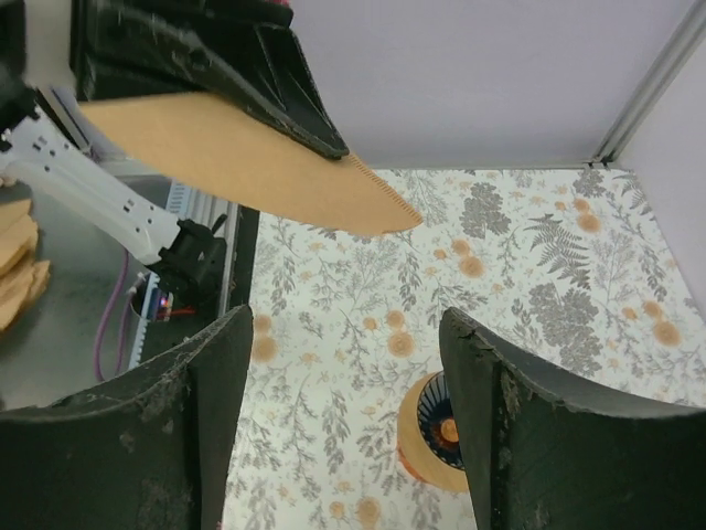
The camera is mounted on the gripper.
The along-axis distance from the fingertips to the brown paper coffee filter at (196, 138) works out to 0.078 m.
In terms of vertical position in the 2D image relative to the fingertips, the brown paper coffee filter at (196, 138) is further up.
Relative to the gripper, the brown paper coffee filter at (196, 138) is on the left.
